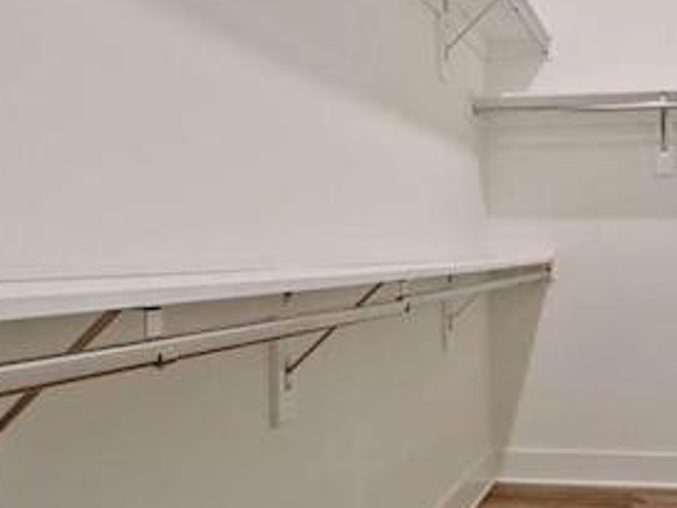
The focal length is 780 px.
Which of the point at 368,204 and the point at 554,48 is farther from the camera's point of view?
the point at 554,48

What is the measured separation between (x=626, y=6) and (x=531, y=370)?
5.16 feet

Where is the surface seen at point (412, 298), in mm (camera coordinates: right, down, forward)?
(175, 102, 1774)

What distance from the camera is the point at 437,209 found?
2.64m

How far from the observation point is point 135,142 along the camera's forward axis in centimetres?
120

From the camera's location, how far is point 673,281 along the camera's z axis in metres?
2.96

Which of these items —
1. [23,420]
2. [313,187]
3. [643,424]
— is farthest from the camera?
[643,424]

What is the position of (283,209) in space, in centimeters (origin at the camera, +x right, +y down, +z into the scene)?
(-10, -9, 160)

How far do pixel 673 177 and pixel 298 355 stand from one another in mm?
2004

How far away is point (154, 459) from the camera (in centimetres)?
127

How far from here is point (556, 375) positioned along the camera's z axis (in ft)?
10.4

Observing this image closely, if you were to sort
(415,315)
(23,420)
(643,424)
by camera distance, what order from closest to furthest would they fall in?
(23,420), (415,315), (643,424)

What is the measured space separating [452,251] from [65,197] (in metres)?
1.81

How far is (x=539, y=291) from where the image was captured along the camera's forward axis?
10.5 feet

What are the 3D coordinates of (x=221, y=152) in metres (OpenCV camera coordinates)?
(-0.18, -0.17, 1.40)

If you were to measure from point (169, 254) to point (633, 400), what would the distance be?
2.36 metres

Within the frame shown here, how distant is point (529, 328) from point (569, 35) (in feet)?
4.08

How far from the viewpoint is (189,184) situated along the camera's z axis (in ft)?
4.31

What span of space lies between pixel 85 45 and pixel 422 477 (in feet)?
5.69

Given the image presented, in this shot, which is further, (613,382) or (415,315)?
(613,382)

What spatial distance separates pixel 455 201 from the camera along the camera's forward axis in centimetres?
284

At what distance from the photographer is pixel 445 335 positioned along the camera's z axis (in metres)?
2.69
